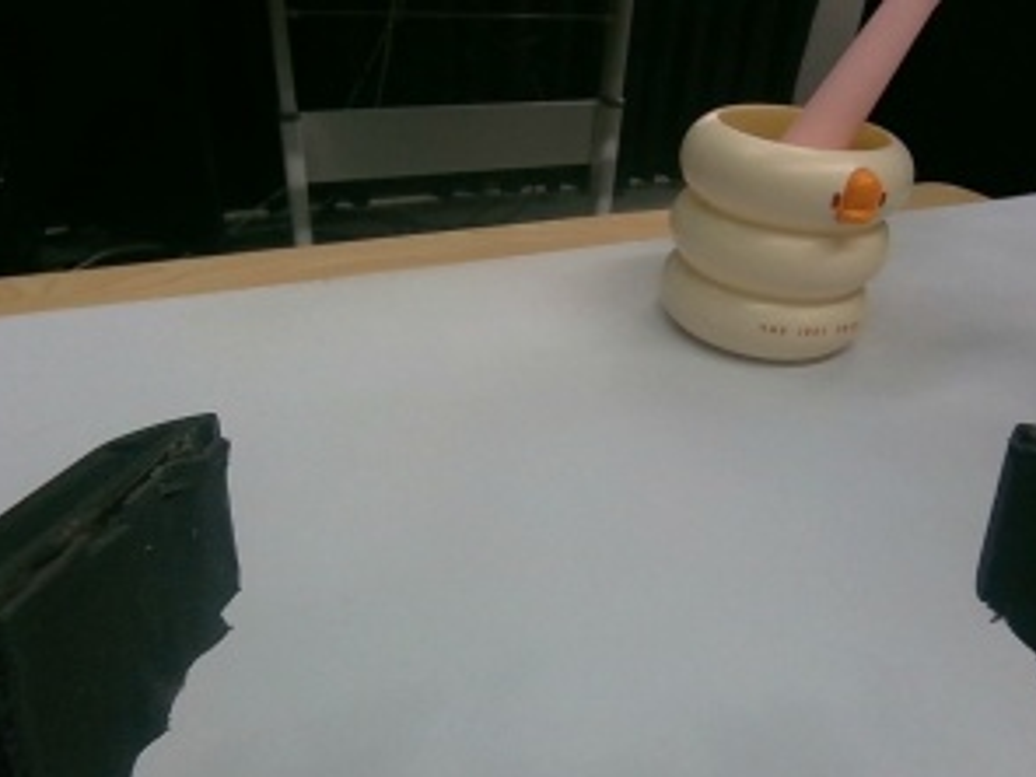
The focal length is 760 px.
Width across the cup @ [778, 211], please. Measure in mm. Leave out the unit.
94
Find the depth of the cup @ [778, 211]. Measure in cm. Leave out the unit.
31.5
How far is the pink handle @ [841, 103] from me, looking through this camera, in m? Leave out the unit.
0.333
